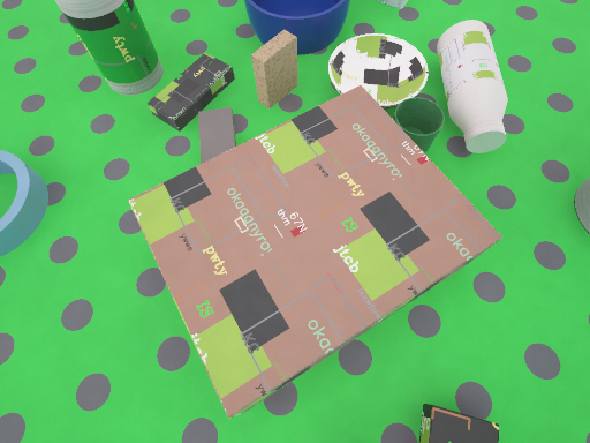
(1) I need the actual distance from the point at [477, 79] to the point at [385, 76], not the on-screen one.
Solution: 3.5 inches
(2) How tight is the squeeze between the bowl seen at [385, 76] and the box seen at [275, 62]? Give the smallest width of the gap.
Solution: 1.1 inches
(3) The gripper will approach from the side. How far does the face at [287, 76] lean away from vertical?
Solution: 0°
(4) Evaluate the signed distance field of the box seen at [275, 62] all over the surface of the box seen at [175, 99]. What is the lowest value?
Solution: 1.5 inches
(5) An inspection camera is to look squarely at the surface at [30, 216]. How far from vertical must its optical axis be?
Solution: 90°
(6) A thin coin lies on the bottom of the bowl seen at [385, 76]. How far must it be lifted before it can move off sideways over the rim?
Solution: 0.9 inches
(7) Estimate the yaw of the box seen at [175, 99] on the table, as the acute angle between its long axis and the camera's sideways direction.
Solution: 54°
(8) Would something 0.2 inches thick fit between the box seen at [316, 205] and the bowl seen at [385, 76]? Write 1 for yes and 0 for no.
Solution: 1
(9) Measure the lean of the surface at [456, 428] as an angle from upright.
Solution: 90°
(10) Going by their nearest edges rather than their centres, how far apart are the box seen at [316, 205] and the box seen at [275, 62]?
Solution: 2.6 inches
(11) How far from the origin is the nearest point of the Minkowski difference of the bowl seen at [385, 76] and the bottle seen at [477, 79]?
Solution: 0.7 inches
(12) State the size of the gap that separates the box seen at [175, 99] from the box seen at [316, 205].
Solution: 3.5 inches
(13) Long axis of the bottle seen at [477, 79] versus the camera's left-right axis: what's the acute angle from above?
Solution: 88°
